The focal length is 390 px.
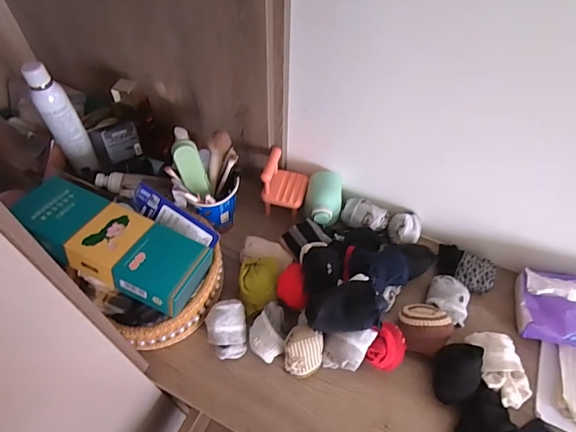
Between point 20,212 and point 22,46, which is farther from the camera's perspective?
point 22,46

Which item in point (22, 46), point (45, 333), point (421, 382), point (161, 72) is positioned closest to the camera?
point (45, 333)

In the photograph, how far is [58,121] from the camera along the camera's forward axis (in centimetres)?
62.2

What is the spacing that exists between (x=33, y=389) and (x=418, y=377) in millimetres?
485

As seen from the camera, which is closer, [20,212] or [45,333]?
[45,333]

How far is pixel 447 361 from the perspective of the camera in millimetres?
539

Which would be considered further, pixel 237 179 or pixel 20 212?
pixel 237 179

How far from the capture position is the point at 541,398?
1.800ft

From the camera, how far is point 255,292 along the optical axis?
1.948ft

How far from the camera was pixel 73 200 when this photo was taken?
0.56 meters

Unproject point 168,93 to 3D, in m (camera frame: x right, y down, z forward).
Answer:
(-0.208, -0.213, 0.681)

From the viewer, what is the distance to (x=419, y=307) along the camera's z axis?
0.59 m

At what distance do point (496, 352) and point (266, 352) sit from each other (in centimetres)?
32.3

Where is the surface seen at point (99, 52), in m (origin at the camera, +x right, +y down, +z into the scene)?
(-0.322, -0.280, 0.669)

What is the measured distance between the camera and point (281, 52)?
548 mm

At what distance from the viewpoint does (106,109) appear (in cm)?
76.6

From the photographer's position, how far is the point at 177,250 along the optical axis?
0.54 metres

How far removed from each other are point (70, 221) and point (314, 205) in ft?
1.21

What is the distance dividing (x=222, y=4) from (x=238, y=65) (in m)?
0.09

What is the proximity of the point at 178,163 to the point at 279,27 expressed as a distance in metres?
0.24

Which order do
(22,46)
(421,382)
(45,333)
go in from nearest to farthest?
1. (45,333)
2. (421,382)
3. (22,46)

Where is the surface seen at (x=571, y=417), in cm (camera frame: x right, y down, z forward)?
(38.0, 27.0, 52.4)

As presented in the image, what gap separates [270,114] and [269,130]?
0.03 metres
